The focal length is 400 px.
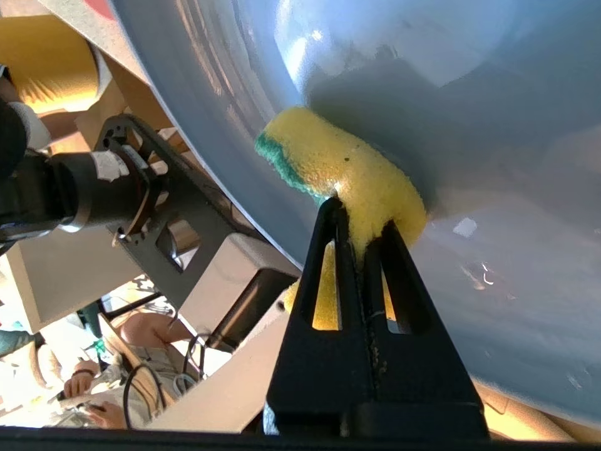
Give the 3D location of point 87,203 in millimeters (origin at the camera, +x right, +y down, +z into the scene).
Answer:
(-220, -23, 423)

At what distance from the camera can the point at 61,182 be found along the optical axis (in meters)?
0.416

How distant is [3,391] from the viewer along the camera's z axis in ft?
11.755

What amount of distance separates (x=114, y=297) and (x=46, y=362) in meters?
2.314

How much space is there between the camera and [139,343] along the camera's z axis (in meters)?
1.911

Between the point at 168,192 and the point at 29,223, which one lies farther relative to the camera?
the point at 168,192

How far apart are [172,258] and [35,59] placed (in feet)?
5.825

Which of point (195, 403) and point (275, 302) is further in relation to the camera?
point (275, 302)

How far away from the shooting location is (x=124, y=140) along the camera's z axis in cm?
49.2

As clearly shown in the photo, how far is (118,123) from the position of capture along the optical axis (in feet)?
1.616

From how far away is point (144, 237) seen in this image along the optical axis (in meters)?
0.510

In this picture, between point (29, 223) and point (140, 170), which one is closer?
point (29, 223)

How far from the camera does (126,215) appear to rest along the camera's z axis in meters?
0.471

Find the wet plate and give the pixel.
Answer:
(539, 264)

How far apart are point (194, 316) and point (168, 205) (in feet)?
0.437

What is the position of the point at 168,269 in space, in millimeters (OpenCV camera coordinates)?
(-160, 53, 494)

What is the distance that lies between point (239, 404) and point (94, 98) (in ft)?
6.718

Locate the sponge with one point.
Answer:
[339,163]

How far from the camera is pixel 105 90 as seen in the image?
176.6cm
